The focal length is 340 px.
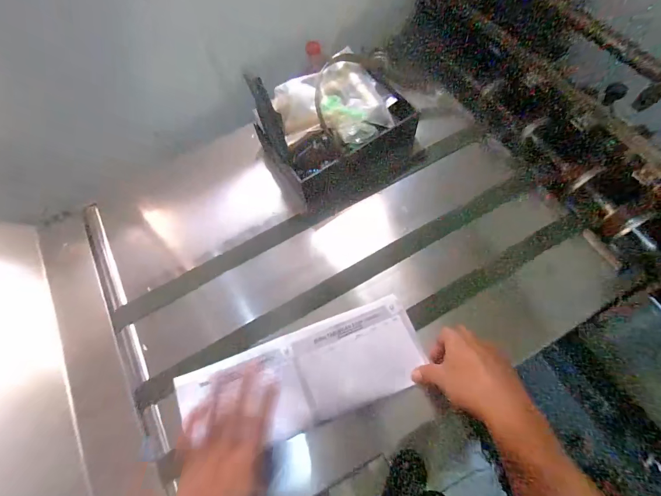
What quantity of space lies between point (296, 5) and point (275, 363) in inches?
28.76

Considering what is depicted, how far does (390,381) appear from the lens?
1.360 ft

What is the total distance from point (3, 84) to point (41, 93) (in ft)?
0.144

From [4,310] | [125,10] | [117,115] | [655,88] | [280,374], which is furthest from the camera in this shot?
[117,115]

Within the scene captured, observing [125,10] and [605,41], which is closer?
[605,41]

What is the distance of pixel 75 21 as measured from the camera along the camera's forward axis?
1.725 feet

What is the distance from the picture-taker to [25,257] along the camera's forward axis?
1.810 feet

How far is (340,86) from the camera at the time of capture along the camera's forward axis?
20.97 inches

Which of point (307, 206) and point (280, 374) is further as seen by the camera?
point (307, 206)

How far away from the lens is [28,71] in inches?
20.21

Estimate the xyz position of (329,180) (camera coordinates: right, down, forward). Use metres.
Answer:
(-0.001, -0.103, 0.513)

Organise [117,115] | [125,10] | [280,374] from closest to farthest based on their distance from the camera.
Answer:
1. [280,374]
2. [125,10]
3. [117,115]

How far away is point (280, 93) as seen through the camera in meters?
0.534

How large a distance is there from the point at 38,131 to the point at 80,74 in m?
0.116

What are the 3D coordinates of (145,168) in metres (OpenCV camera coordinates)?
(-0.377, -0.161, 0.686)

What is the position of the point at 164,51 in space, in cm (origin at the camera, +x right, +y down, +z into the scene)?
(-31.2, -36.8, 63.1)

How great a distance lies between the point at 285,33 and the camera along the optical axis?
29.11 inches

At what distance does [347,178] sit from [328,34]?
1.513 ft

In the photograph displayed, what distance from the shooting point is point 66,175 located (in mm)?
589

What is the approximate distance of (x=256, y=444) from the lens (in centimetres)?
34.0

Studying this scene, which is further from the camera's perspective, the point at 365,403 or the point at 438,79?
the point at 438,79

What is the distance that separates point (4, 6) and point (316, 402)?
671 millimetres

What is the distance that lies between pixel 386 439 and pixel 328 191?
343 millimetres
